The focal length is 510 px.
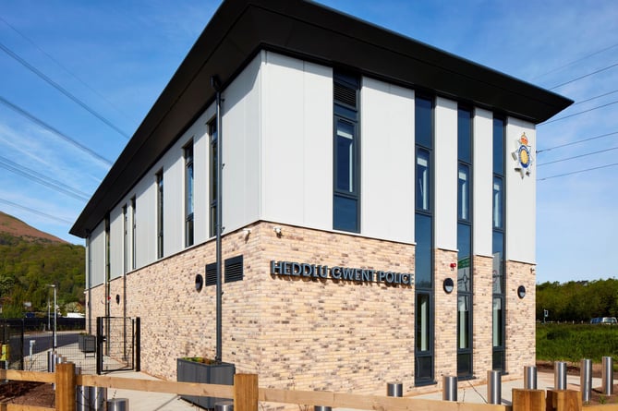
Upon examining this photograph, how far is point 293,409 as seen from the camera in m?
11.5

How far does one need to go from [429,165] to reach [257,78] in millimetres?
6181

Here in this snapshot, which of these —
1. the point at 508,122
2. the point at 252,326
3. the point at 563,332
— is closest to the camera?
the point at 252,326

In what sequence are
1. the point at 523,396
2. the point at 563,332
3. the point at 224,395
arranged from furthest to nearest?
the point at 563,332
the point at 224,395
the point at 523,396

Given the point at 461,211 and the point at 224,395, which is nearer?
the point at 224,395

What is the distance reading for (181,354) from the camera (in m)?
16.4

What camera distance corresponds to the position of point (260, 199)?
38.8 feet

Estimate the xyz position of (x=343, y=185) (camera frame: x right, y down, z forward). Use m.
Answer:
(0.89, -0.53, 13.23)

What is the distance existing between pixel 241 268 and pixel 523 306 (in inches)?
427

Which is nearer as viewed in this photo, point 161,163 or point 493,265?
point 493,265

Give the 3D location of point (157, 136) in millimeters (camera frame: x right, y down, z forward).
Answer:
(-5721, -2616, 19266)

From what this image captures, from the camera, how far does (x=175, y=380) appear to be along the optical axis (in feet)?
52.3

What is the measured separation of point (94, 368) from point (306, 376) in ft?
47.0

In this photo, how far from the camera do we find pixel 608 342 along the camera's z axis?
1206 inches

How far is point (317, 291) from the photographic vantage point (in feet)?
40.1

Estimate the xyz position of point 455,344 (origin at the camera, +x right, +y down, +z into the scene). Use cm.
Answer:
(438, 413, 1521)

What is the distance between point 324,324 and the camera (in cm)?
1227

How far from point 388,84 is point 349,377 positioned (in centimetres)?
794

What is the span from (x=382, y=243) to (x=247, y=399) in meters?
8.32

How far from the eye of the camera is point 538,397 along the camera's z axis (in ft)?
15.0

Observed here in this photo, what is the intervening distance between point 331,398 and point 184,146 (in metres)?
13.7

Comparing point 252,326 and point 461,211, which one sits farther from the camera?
point 461,211

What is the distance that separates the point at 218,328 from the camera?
13.2 metres
